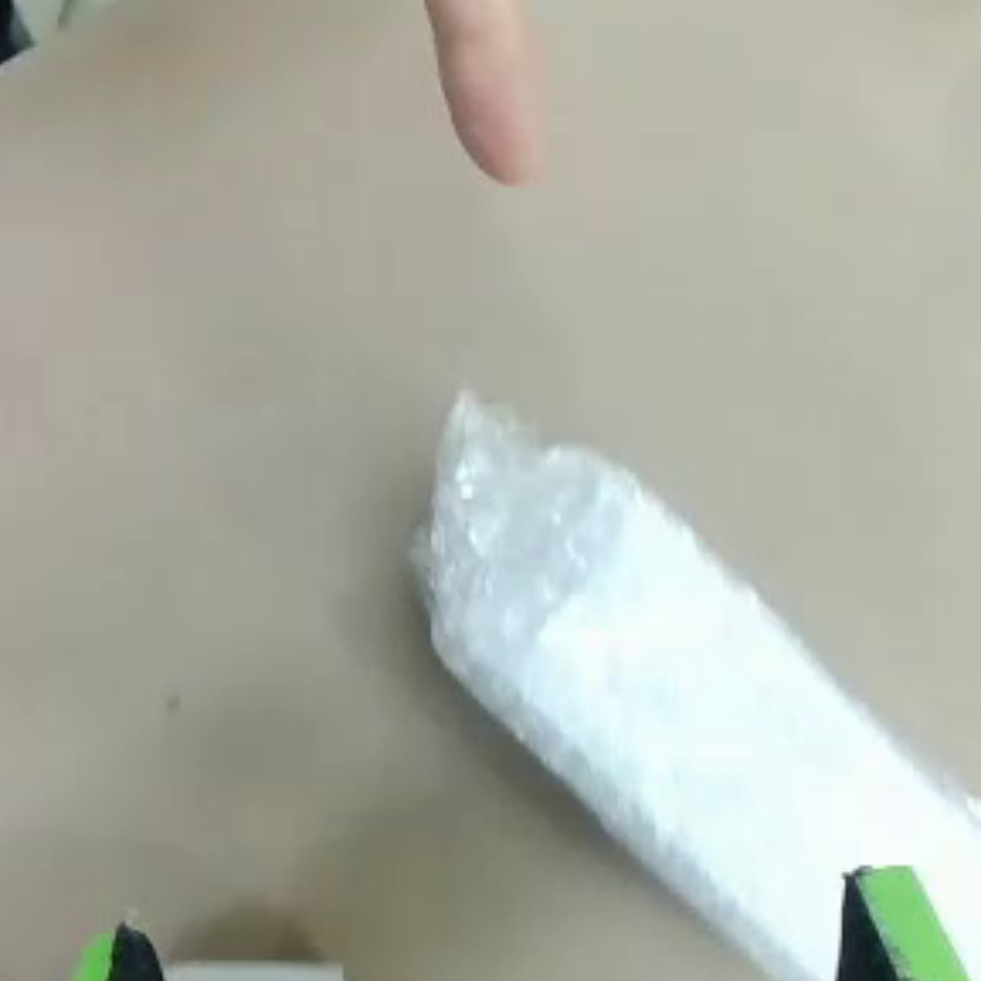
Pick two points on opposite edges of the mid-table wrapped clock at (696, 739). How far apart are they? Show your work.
True span ≈ 5.6 cm
Edge pixels: (609, 831), (794, 636)
Span in pixels = √((794 - 609)² + (831 - 636)²) = 269 px
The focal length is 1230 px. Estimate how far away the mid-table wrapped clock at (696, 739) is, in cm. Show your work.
Depth = focal length · true span / span in pixels = 1230 · 5.6 / 269 = 25.6 cm
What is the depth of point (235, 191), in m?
0.319
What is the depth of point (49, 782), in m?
0.307
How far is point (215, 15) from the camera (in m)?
0.321
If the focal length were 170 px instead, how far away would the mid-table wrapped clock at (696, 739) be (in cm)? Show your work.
Depth = focal length · true span / span in pixels = 170 · 5.6 / 269 = 3.5 cm
